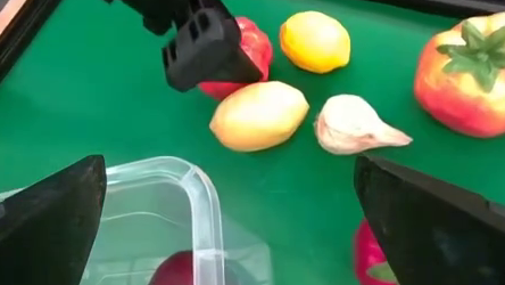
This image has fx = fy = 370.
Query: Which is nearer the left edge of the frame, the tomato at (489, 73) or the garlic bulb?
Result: the garlic bulb
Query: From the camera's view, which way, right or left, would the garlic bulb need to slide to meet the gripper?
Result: left
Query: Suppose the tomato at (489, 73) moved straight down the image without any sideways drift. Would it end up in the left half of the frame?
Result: no
